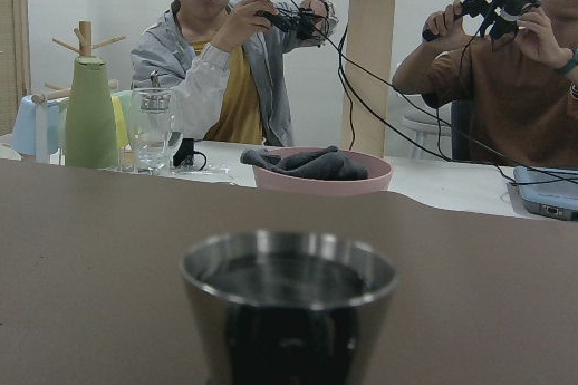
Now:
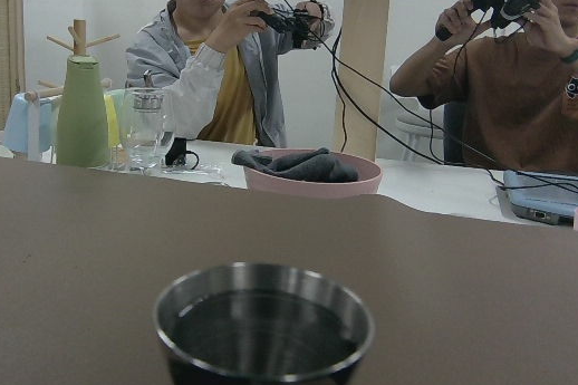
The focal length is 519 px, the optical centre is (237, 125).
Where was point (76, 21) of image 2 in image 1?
[82, 23]
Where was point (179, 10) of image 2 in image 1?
[183, 11]
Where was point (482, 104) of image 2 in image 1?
[490, 100]
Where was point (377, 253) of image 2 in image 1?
[392, 250]
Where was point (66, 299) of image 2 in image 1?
[80, 300]
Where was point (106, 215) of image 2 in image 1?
[117, 216]
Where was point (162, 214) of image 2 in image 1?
[173, 214]
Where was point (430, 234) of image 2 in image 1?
[444, 231]
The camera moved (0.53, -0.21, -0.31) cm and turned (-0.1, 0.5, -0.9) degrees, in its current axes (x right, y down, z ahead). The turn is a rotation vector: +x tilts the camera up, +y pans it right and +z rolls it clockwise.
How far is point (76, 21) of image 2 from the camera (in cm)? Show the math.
In image 1: (82, 23)
Lens distortion: small
With the camera's turn undone = (82, 23) rotated by (0.1, -0.5, 0.9) degrees = (79, 19)
Disparity in x = 79 − 76 = 3 px, too small to triangulate
Depth by eye ≈ 104.9 cm
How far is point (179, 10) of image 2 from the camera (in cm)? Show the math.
In image 1: (183, 11)
Lens distortion: small
With the camera's turn undone = (183, 11) rotated by (0.1, -0.5, 0.9) degrees = (180, 9)
Disparity in x = 180 − 179 = 1 px, too small to triangulate
Depth by eye ≈ 140.0 cm
